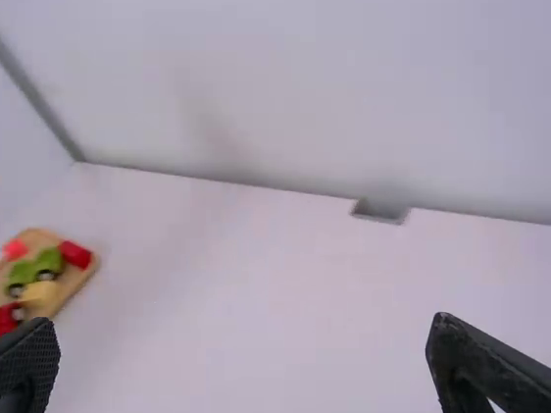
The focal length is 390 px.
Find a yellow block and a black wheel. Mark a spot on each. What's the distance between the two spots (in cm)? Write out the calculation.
Yellow block: at (37, 293), depth ~ 55.7 cm
Black wheel: at (14, 289), depth ~ 58.5 cm
Gap in the image plane ~ 5.1 cm
Depth gap = 58.5 - 55.7 = 2.8 cm
Total distance = sqrt(gap in the image plane**2 + depth gap**2) = sqrt(5.1**2 + 2.8**2) = 5.8 cm
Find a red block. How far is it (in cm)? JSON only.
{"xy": [76, 255], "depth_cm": 57.4}
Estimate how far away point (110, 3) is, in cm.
53.8
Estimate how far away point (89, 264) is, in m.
0.58
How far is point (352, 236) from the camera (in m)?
0.46
